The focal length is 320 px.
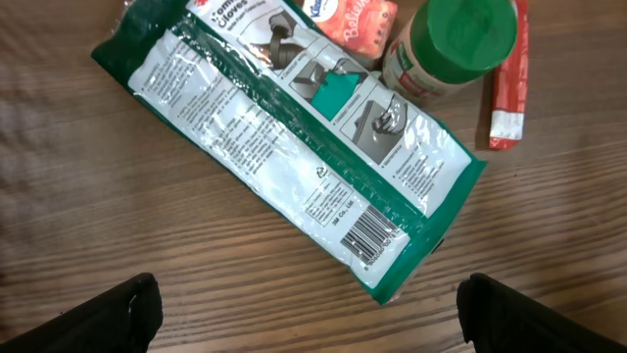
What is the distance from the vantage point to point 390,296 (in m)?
0.242

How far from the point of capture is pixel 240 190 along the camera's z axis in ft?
0.847

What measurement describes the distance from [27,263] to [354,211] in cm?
24.3

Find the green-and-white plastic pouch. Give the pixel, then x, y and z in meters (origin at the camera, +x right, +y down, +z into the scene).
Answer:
(293, 147), at (-0.015, -0.021, 0.226)

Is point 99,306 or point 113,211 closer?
point 99,306

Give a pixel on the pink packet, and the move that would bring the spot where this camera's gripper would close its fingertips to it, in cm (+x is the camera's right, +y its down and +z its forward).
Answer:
[358, 20], offset (3.6, -16.0, 16.0)

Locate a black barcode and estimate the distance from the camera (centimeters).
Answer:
(370, 235), 23.6 centimeters

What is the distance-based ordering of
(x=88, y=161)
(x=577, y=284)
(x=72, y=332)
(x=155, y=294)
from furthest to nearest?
(x=577, y=284), (x=88, y=161), (x=155, y=294), (x=72, y=332)

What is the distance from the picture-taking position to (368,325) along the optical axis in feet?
0.868

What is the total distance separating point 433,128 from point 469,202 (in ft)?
0.304

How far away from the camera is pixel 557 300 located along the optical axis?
0.292 m

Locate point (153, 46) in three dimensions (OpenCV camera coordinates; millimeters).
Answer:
(-115, -93, 225)

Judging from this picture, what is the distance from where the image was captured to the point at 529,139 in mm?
301

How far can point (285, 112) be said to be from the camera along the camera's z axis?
223 mm

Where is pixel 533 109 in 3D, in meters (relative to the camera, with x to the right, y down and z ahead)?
(0.211, -0.065, 0.304)

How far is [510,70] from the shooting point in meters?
0.289

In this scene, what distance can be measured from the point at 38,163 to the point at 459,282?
355 millimetres

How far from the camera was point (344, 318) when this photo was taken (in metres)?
0.262

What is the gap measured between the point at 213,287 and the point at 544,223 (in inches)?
11.91

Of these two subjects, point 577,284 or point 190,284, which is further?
point 577,284
